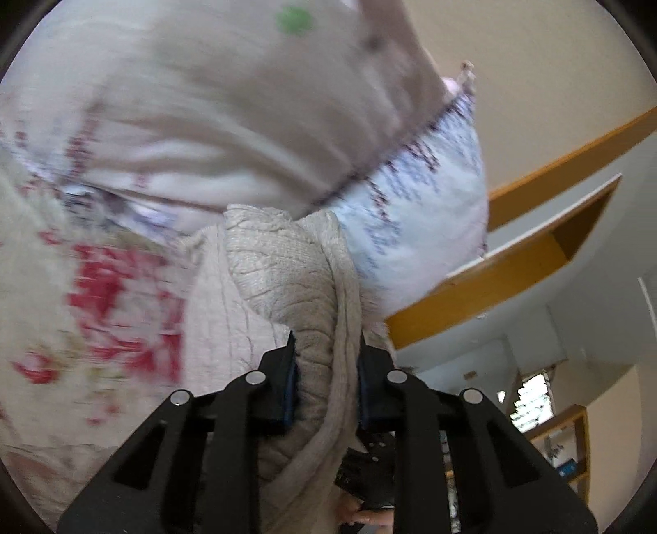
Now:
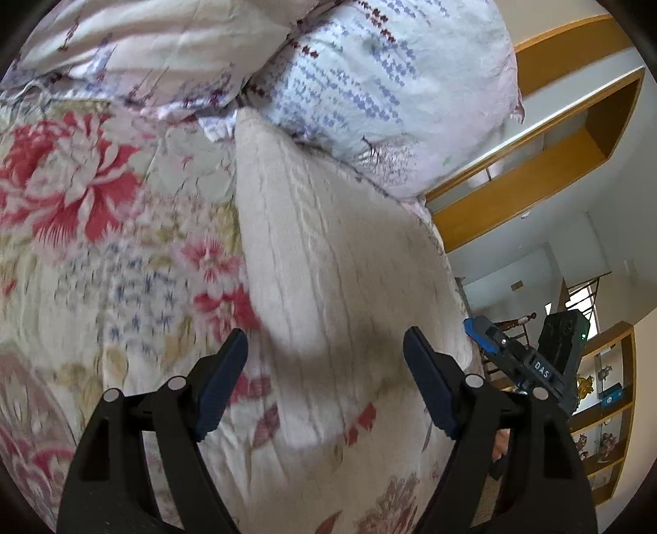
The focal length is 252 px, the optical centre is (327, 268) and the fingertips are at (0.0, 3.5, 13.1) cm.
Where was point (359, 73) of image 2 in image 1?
[354, 246]
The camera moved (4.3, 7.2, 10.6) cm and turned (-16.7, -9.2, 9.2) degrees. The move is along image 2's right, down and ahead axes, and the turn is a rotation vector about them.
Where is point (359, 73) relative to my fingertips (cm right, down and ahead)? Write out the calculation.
In image 1: (354, 246)
Lens distortion: too large to triangulate
Estimated depth ≈ 21.2 cm
Right of the camera ≈ 3.6 cm
Down from the camera ≈ -21.1 cm
Offset = (right, down, depth) - fingertips = (3.6, -21.1, 21.2) - (0.0, 3.5, 13.1) = (3.6, -24.6, 8.1) cm
Between the fingers? no
